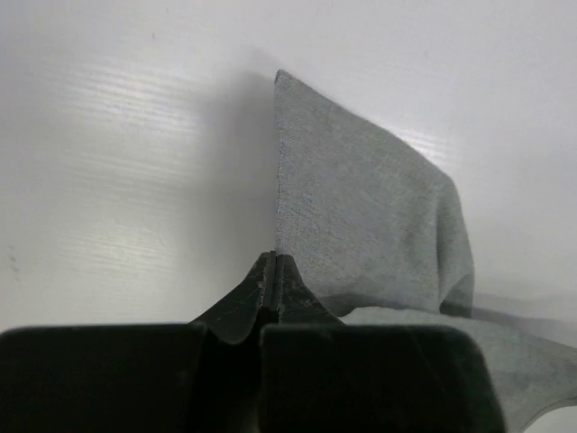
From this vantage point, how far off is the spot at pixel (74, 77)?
Approximately 211 mm

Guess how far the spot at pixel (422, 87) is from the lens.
Approximately 251 mm

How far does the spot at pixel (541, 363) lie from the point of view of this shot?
Approximately 318 mm

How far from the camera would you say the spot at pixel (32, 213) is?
Approximately 228 mm

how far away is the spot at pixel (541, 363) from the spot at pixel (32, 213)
Approximately 430 mm

